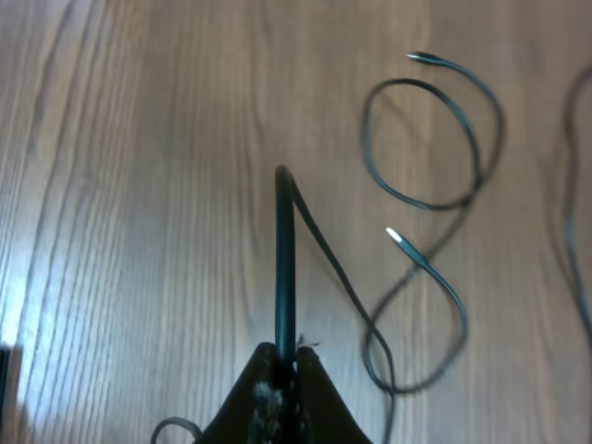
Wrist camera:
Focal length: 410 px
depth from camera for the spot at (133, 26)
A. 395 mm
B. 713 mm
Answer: A
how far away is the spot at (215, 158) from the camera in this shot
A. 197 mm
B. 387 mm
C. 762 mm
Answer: B
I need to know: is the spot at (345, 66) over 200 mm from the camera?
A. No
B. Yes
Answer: B
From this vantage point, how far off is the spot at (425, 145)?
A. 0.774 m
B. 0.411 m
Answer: B
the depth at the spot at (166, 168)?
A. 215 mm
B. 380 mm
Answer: B
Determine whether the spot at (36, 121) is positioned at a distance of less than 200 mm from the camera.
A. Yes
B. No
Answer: B
